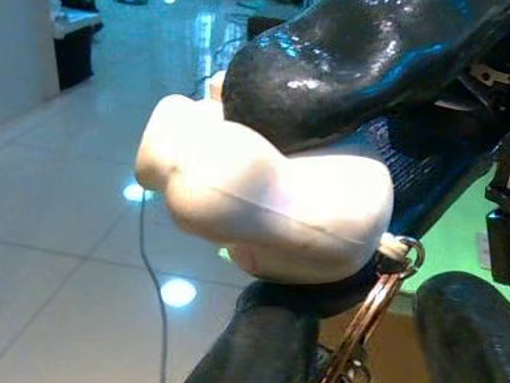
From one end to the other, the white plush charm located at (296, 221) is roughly 3.8 centimeters.
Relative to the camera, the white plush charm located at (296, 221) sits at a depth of 7.2 centimeters.
